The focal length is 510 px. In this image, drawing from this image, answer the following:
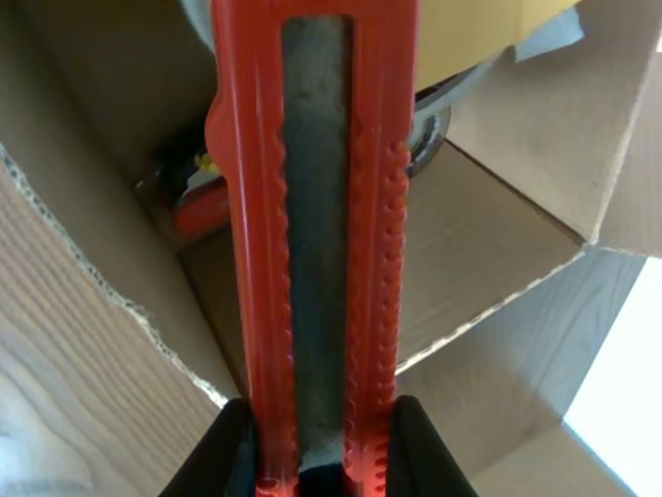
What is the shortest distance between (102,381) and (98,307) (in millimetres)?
51

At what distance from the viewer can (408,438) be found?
0.08m

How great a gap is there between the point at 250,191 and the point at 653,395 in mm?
724

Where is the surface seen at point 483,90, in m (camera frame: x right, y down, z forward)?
(0.060, -0.063, 0.204)

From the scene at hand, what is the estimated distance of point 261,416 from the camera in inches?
3.11

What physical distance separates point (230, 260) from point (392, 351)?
14.1 cm

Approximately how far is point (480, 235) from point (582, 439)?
0.76 m

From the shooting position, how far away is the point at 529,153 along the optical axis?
0.650 feet

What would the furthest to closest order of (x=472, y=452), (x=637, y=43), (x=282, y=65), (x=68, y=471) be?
1. (x=472, y=452)
2. (x=68, y=471)
3. (x=637, y=43)
4. (x=282, y=65)

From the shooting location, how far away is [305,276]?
0.242 feet

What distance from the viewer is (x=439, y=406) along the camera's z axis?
50.9 centimetres

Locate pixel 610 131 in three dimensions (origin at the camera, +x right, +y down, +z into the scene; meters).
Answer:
(0.087, -0.037, 0.162)

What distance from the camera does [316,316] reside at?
3.03 inches

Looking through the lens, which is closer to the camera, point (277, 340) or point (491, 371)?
point (277, 340)

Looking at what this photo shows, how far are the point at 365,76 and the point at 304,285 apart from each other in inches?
1.19

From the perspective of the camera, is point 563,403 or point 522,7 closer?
point 522,7

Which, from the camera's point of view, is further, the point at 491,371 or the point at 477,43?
the point at 491,371

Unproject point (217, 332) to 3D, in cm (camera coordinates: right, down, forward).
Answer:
(-4.1, 3.1, 18.5)

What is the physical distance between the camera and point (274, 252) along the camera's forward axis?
67mm

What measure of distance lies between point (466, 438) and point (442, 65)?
0.60 m

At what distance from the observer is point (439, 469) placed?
69mm

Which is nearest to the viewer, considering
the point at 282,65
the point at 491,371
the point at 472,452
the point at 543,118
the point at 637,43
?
the point at 282,65

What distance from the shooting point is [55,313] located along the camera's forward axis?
21.0 centimetres
